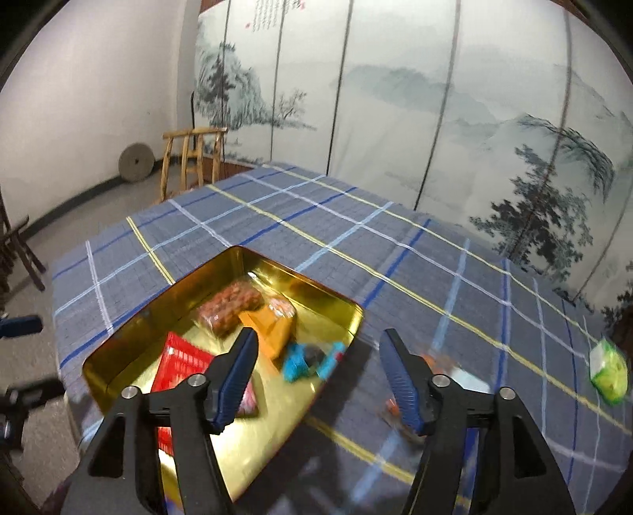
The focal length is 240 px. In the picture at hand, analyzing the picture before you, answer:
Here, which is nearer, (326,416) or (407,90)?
(326,416)

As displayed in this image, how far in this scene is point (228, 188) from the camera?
1.753 ft

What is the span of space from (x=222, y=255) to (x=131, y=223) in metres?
0.304

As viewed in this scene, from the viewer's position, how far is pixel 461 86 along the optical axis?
62.6cm

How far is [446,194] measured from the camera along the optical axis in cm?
90.6

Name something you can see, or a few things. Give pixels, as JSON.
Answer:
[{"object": "green packet", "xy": [609, 369]}]

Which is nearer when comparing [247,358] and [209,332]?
[247,358]

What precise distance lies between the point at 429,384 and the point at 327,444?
151 millimetres

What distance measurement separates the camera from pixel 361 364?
0.237 meters

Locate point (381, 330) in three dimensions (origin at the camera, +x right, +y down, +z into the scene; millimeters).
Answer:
(75, 73, 272)

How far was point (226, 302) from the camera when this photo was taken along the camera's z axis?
0.834ft

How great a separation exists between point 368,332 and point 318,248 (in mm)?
164

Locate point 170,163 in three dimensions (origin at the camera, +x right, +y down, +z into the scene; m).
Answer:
(-1.940, -1.372, 2.572)

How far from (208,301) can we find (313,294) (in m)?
0.126

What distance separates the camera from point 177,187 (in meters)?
2.088

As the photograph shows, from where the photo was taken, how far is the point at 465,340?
26.8cm

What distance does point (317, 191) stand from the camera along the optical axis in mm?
565

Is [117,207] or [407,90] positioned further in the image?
[117,207]
